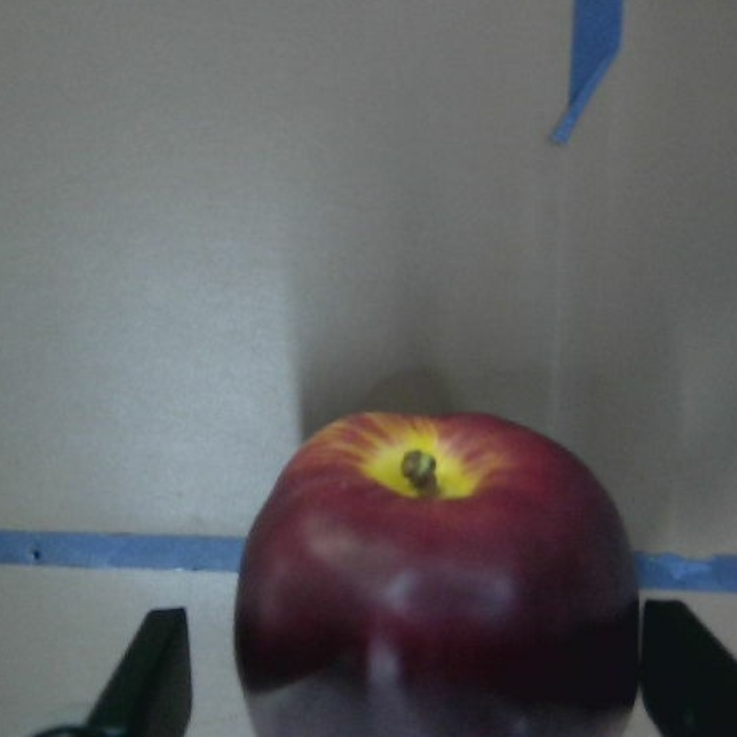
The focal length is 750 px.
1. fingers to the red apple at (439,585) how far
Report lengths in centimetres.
around 4.2 centimetres
